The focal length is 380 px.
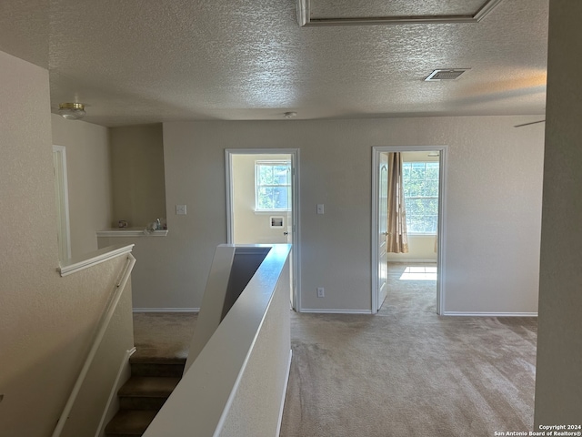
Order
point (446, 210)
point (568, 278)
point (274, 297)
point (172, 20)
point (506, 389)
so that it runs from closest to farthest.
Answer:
point (568, 278)
point (172, 20)
point (274, 297)
point (506, 389)
point (446, 210)

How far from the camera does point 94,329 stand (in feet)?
9.11

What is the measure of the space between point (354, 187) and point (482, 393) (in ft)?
7.77

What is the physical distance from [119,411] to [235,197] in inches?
139

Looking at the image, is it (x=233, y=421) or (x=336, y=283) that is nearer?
(x=233, y=421)

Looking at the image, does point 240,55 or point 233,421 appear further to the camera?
point 240,55

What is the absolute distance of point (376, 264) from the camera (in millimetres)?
4406

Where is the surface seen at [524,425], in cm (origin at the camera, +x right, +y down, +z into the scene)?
(148, 132, 240)

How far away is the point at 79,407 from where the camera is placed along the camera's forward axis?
2.63 metres

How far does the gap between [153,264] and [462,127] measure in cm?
390

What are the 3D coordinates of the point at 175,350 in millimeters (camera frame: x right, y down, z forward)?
(-1056, 1205, 3430)

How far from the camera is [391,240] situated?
7.23 m

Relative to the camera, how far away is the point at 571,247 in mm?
890

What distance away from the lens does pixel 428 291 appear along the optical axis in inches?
209

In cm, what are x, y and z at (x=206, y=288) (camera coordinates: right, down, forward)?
(-69, 57, 310)

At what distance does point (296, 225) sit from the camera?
440cm

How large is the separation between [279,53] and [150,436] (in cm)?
181

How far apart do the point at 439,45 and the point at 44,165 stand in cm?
232

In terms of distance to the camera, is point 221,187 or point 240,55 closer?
point 240,55

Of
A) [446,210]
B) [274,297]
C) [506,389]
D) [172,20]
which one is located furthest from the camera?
[446,210]

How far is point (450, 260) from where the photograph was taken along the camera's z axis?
14.2 ft

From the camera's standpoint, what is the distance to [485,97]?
10.5ft

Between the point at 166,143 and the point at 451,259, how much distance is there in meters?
3.54
